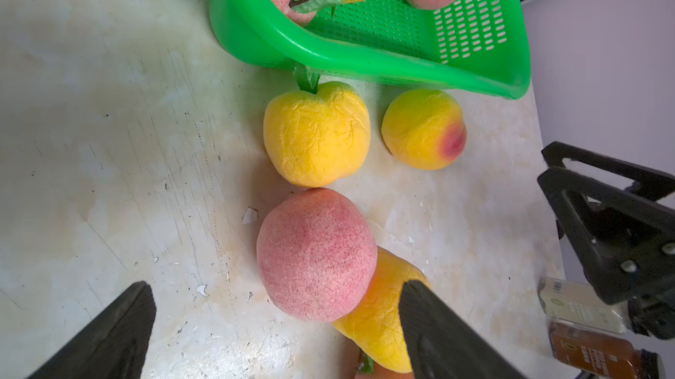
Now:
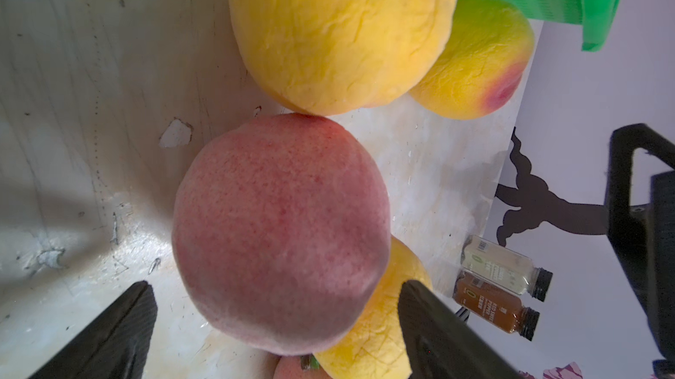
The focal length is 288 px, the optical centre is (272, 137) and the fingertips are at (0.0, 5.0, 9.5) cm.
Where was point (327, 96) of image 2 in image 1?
[316, 177]
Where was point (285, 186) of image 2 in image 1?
[303, 221]
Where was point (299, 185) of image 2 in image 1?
[310, 219]
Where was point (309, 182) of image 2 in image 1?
[315, 217]
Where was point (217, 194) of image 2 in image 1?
[275, 232]
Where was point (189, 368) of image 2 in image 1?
out of view
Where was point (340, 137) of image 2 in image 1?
[329, 195]
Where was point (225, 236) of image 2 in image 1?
[281, 250]
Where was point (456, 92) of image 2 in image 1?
[421, 152]
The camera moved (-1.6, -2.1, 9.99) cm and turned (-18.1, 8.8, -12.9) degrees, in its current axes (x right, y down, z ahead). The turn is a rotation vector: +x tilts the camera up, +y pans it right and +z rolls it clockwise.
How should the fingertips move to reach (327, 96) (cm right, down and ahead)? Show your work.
In image 1: (316, 177)
Lens distortion: small
Without the rotation = (316, 177) rotated by (18.1, -8.8, 12.9) degrees = (272, 90)
Disparity in x = 272 - 327 = -55 px
Pixels from centre = 272 - 272 = 0 px
Depth = (focal length * move right - pixels from centre * move ahead) / disparity = (288 * (-1.6) - 0 * 9.99) / (-55) = (-460.8 - 0) / (-55) = -460.8 / (-55) = 8.4 cm
Right of the camera = (x - centre x) * depth / focal length = (327 - 272) * 8.4 / 288 = 1.6 cm
Down from the camera = (y - centre y) * depth / focal length = (96 - 137) * 8.4 / 288 = -1.2 cm
Offset = (right, down, depth) - fingertips = (1.6, -1.2, 8.4) - (0.0, 5.0, 9.5) = (1.6, -6.2, -1.1) cm
Between the fingers? no
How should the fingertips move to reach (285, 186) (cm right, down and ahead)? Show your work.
In image 1: (303, 221)
Lens distortion: small, but non-square pixels can throw off triangulation
Estimated depth ≈ 7.8 cm
Right of the camera = (x - centre x) * depth / focal length = (285 - 272) * 7.8 / 288 = 0.4 cm
Down from the camera = (y - centre y) * depth / focal length = (186 - 137) * 7.8 / 288 = 1.3 cm
Offset = (right, down, depth) - fingertips = (0.4, 1.3, 7.8) - (0.0, 5.0, 9.5) = (0.4, -3.7, -1.7) cm
Between the fingers? no
